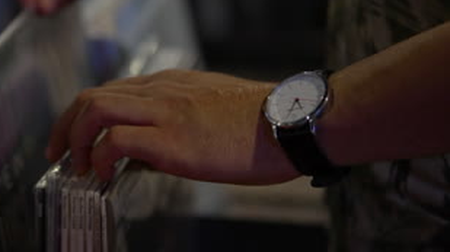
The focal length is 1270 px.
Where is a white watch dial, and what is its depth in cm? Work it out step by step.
Location: (296, 98)
Edges: (267, 115), (324, 80)
Apparent size = sqrt((324 - 267)**2 + (115 - 80)**2) = 67 px
Real size ~ 3.8 cm
Depth = focal length * real size / apparent size = 1270 * 3.8 / 67 = 72.0 cm
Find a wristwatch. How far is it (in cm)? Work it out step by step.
Location: (303, 124)
Edges: (291, 76), (318, 185)
Apparent size = sqrt((318 - 291)**2 + (185 - 76)**2) = 112 px
Real size ~ 6.3 cm
Depth = focal length * real size / apparent size = 1270 * 6.3 / 112 = 71.4 cm
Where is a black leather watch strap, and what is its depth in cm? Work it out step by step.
Location: (309, 155)
Edges: (280, 127), (334, 182)
Apparent size = sqrt((334 - 280)**2 + (182 - 127)**2) = 77 px
Real size ~ 4.3 cm
Depth = focal length * real size / apparent size = 1270 * 4.3 / 77 = 70.9 cm
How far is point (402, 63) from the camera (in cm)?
68.2
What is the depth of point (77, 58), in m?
1.022
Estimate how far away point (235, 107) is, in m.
0.731
